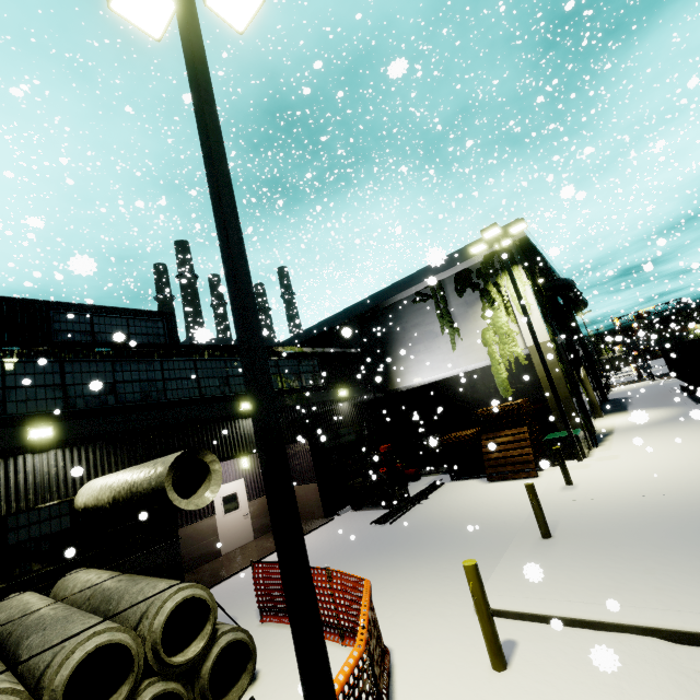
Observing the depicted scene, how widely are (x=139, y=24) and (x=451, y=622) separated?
10.5m

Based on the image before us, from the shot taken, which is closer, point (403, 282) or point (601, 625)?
point (601, 625)

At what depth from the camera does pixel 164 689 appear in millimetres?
4723

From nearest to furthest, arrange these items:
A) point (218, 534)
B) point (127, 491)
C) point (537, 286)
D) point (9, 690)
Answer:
point (9, 690) < point (127, 491) < point (218, 534) < point (537, 286)

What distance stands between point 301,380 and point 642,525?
42.3 ft

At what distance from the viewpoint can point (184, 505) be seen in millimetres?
6105

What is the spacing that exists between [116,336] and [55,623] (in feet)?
14.2

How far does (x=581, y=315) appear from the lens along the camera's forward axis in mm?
44406

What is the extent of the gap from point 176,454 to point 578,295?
2859cm

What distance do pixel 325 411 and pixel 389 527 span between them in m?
6.63

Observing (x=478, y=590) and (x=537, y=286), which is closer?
(x=478, y=590)

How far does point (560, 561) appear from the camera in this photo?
6660 mm

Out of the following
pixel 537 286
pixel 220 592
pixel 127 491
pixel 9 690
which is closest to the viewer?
pixel 9 690

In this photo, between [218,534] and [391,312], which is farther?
[391,312]

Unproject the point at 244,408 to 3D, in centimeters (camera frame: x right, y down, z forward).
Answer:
(-411, 228, 1362)

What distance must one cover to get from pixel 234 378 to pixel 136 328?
16.0 feet

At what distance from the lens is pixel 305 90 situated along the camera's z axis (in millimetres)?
6066

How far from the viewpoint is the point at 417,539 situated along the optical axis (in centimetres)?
1008

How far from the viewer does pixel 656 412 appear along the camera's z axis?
63.6 ft

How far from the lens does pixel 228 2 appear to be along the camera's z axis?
199 inches

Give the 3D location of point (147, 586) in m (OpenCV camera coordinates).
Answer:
(-3.36, 3.93, 5.80)

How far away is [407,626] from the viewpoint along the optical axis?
20.1 feet

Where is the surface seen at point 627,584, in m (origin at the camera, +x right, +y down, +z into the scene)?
(4.36, 3.69, 5.50)
